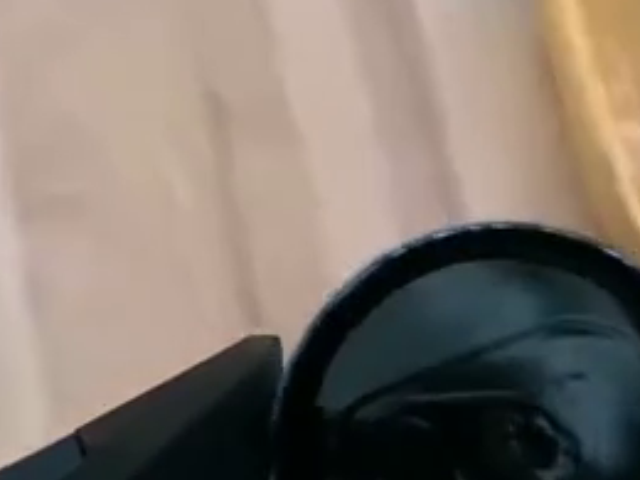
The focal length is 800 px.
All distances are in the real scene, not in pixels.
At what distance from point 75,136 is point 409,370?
7.80 inches

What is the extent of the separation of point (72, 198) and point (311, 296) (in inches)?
3.22

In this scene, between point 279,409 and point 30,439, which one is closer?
point 279,409

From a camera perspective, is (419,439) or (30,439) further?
(30,439)

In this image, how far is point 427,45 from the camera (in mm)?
256

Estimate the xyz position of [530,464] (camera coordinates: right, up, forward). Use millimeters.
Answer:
(25, -26, 91)

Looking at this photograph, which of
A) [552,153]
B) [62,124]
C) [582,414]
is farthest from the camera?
[62,124]

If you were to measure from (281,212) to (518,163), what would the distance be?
0.076m

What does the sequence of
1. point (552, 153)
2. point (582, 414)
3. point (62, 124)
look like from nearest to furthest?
1. point (582, 414)
2. point (552, 153)
3. point (62, 124)

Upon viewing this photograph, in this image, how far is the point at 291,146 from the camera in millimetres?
257

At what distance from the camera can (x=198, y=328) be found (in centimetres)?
25.4

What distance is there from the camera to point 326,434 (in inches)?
3.82

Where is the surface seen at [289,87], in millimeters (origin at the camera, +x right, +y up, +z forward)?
(-9, 49, 260)

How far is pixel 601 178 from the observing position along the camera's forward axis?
0.195m

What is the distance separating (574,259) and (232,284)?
170mm

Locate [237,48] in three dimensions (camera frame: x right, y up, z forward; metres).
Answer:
(-0.025, 0.062, 0.264)

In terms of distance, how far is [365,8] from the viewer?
26.0cm

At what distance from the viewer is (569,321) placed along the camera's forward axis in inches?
3.68

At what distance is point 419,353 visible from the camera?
3.78 inches

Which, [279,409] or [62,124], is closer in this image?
[279,409]

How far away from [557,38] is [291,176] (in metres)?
0.094

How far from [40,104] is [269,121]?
0.074 meters

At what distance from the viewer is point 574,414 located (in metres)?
0.091
